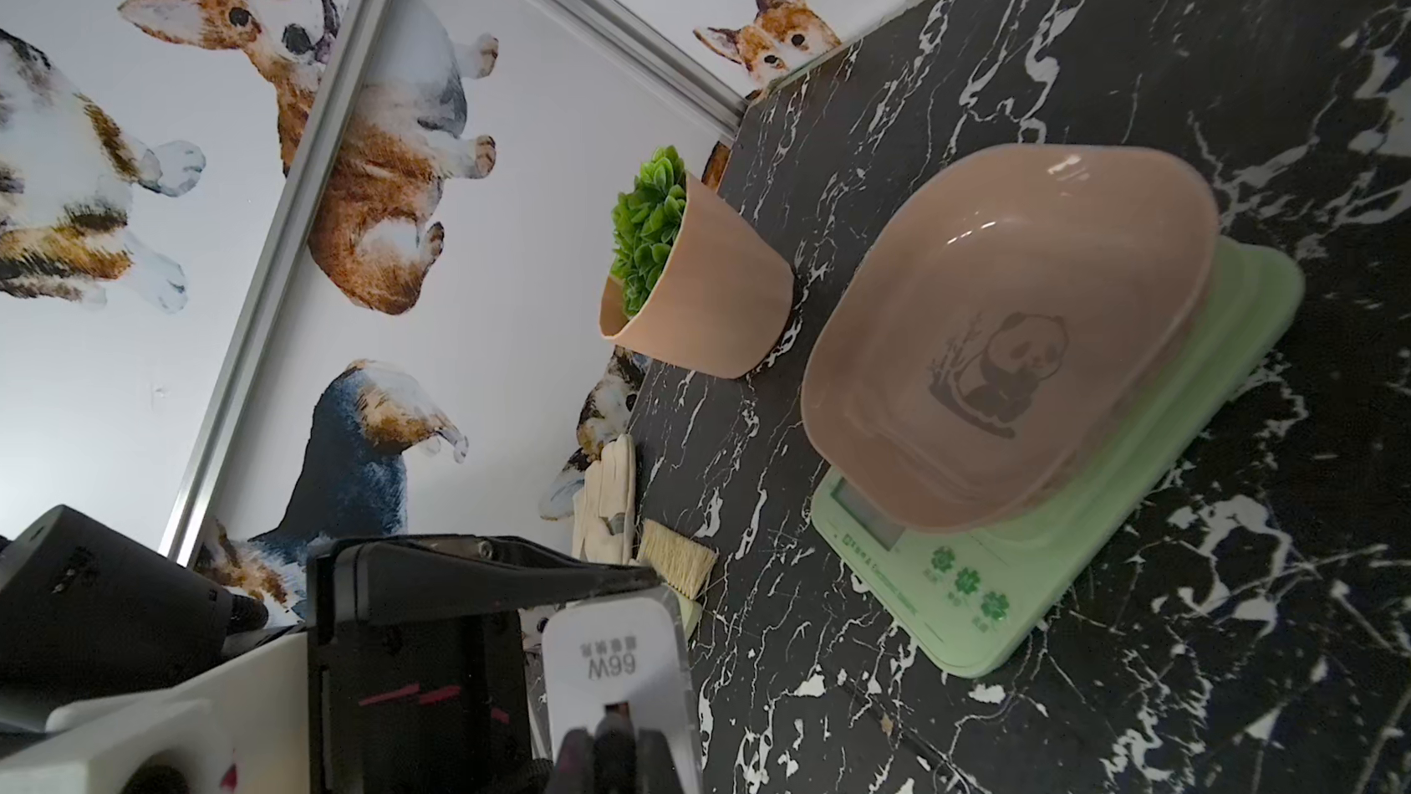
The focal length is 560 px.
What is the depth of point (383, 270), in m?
0.63
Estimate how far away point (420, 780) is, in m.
0.15
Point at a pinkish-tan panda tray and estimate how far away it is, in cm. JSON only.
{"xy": [1024, 294], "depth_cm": 24.5}
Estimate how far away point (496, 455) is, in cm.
71.2
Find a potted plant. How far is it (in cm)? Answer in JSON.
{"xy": [695, 308], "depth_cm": 41.7}
